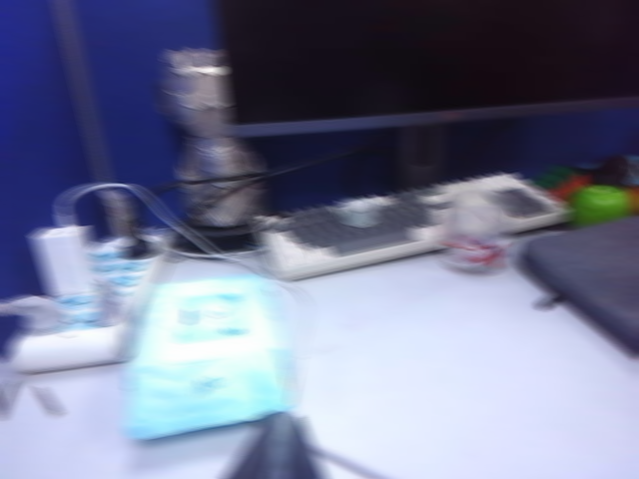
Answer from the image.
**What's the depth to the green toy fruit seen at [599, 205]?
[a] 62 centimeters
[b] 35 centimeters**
[a] 62 centimeters

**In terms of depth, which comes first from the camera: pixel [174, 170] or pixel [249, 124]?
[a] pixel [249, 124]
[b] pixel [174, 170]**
[a] pixel [249, 124]

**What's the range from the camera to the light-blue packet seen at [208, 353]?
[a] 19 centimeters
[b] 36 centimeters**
[b] 36 centimeters

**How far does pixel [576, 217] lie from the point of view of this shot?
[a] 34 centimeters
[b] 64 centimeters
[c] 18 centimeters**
[b] 64 centimeters

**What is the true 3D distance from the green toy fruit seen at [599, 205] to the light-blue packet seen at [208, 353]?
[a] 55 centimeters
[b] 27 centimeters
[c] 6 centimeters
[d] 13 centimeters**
[a] 55 centimeters

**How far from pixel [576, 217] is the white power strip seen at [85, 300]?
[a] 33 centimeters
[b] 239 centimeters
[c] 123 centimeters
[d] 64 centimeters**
[d] 64 centimeters

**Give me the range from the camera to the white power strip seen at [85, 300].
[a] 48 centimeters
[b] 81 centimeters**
[a] 48 centimeters

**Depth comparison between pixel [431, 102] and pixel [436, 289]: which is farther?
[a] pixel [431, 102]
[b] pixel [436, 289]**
[a] pixel [431, 102]

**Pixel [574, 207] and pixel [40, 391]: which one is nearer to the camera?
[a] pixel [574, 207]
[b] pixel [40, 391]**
[b] pixel [40, 391]

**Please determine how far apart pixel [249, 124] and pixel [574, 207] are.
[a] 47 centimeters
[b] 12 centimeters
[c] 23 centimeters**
[a] 47 centimeters

